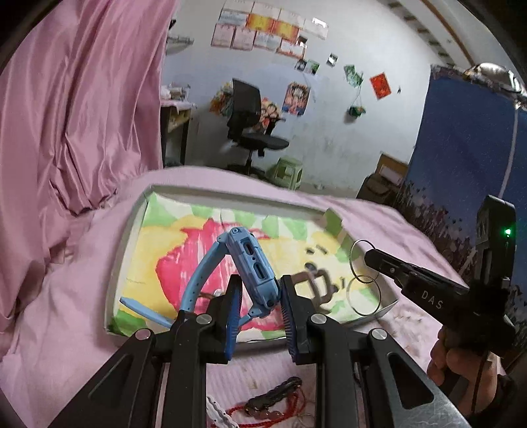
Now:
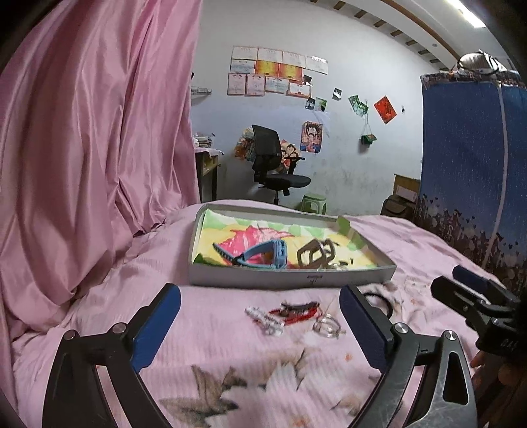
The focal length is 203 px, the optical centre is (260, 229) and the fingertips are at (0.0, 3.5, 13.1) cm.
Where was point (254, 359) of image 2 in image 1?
out of view
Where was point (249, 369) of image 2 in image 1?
out of view
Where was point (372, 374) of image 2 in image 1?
out of view
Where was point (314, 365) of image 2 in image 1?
out of view
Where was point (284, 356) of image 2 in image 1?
out of view
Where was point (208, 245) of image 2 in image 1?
[147, 262]
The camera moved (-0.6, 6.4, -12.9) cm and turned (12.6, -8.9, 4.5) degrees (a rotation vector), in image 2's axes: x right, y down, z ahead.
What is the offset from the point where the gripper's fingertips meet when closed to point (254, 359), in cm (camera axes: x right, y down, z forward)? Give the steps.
Match in image 1: out of view, so can't triangulate
Estimated depth: about 12.8 cm
Right of the camera: about -0.4 cm
Down from the camera: about 9.7 cm
Offset = (right, down, depth) - fingertips = (-0.4, 9.7, 12.8) - (0.0, 3.5, 13.1) = (-0.4, 6.2, -0.3) cm
Between the fingers? no
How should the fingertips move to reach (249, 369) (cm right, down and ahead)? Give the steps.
Match in image 1: out of view, so can't triangulate
Estimated depth: about 12.1 cm
Right of the camera: about -0.8 cm
Down from the camera: about 10.1 cm
Offset = (right, down, depth) - fingertips = (-0.8, 10.1, 12.1) - (0.0, 3.5, 13.1) = (-0.8, 6.6, -1.0) cm
Between the fingers? no
